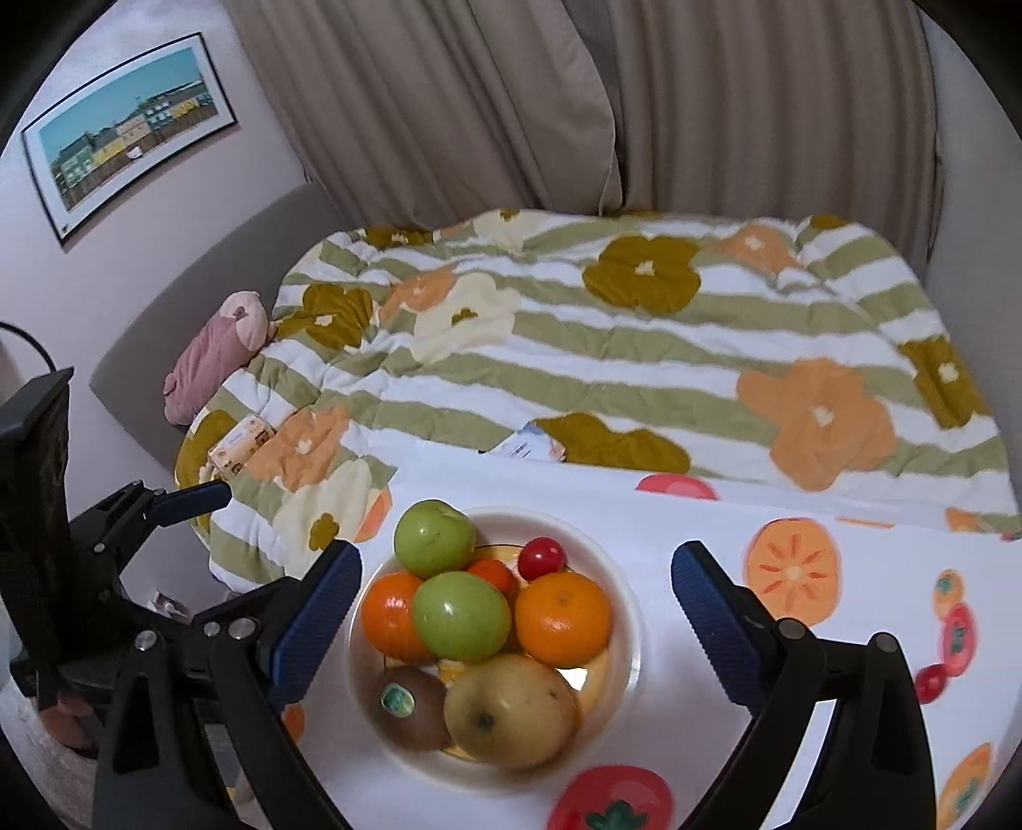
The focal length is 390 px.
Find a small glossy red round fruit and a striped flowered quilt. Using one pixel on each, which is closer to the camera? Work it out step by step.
Small glossy red round fruit: at (541, 557), depth: about 24.1 cm
Striped flowered quilt: at (775, 352), depth: about 53.5 cm
Depths: 24.1 < 53.5
Closer: small glossy red round fruit
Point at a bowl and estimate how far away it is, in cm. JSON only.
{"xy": [605, 687], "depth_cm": 19.9}
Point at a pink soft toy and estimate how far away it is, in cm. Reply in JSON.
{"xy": [228, 341], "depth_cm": 75.3}
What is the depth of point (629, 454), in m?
0.521
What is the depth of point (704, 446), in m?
0.486
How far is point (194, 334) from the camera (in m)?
0.809
